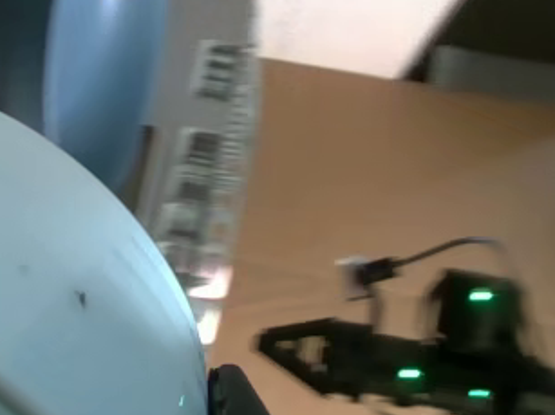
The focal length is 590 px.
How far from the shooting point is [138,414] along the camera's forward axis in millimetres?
67

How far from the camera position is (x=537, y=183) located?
3.892 feet

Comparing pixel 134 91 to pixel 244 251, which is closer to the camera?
pixel 134 91

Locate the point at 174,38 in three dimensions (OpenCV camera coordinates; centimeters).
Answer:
(-10.7, -17.5, 59.4)

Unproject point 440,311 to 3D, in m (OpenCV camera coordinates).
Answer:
(0.138, 0.090, 0.537)

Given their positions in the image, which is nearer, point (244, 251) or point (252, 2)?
point (252, 2)

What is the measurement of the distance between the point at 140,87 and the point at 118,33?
1.66 inches

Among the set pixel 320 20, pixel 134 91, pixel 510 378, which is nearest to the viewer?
pixel 134 91

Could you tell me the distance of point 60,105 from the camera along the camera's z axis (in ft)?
1.244

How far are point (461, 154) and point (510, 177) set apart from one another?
0.100 meters

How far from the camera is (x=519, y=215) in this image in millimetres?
1177

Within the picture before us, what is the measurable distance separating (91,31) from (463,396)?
0.421 meters

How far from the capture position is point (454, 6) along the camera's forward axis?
90.8cm

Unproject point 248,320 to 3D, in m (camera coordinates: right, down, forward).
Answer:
(-0.058, 0.215, 1.132)

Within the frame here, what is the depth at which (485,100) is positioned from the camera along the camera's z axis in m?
1.196

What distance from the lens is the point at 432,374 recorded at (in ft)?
1.725

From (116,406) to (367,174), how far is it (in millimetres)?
1124

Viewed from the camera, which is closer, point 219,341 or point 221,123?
point 221,123

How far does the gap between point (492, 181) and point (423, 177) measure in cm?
12.8

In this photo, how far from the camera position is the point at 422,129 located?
1.184 m

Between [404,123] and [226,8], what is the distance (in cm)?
65.3

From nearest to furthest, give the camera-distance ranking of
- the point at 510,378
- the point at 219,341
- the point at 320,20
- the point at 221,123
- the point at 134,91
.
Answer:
the point at 134,91
the point at 510,378
the point at 221,123
the point at 320,20
the point at 219,341

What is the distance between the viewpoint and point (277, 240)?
1.149 metres
